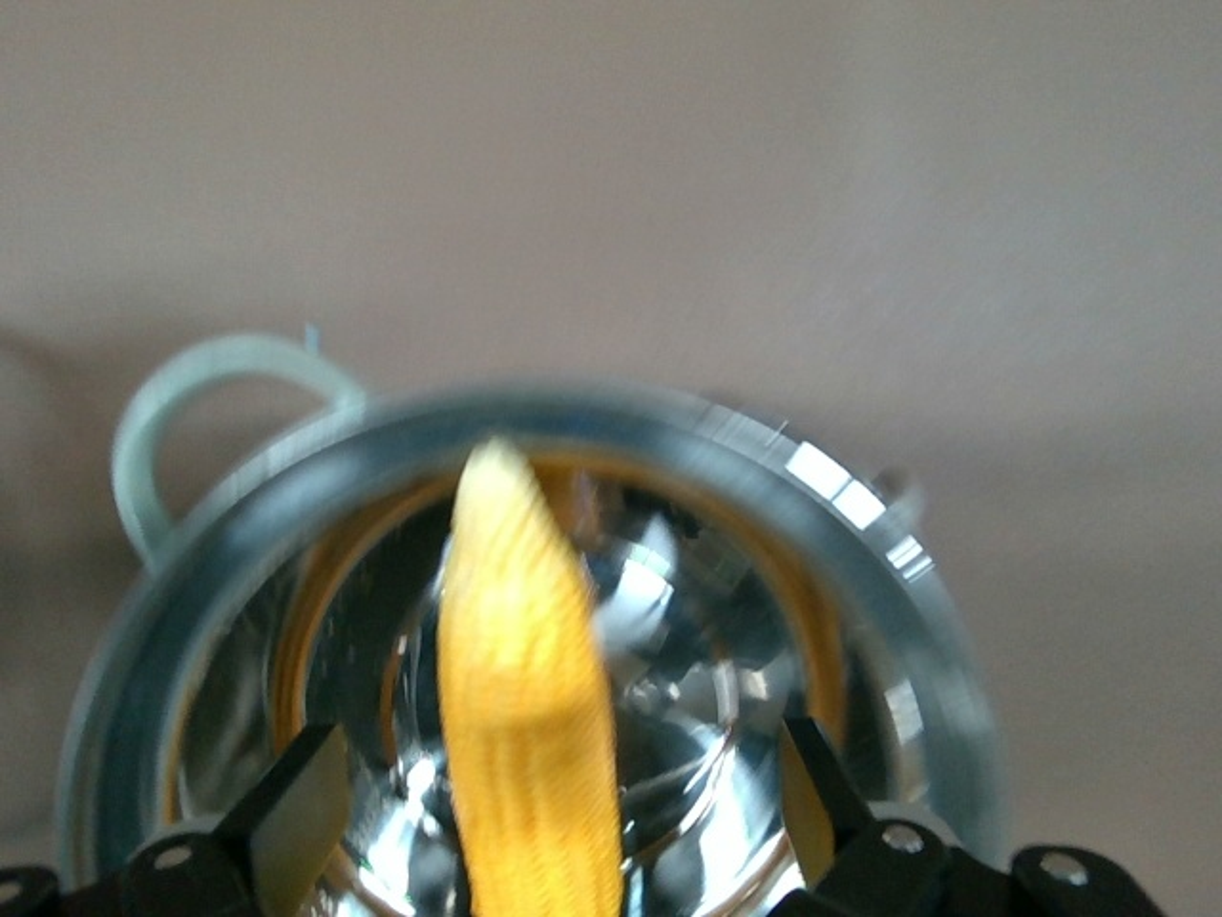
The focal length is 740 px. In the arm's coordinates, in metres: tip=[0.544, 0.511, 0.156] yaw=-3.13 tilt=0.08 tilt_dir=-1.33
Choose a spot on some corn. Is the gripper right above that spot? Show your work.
Corn: pixel (526, 688)
Going straight down, the gripper lands at: (577, 672)
Gap right in the picture ≈ -0.014 m
Gap up in the picture ≈ -0.002 m
Picture right, in the arm's axes = (cos(yaw), sin(yaw)) = (cos(-3.13), sin(-3.13)) = (-1.000, -0.012)
Picture up, in the arm's axes = (-sin(yaw), cos(yaw)) = (0.012, -1.000)
Move = gap right × picture right + gap up × picture up = -0.014 × (-1.000, -0.012) + (-0.002) × (0.012, -1.000) = (0.014, 0.002) m
Target = tip + move = (0.544, 0.511) + (0.014, 0.002) = (0.558, 0.513) m
Length of the move = √(0.014² + 0.002²) = 0.014 m
Lined up (within 0.02 m)? 0.014 < 0.02, so yes
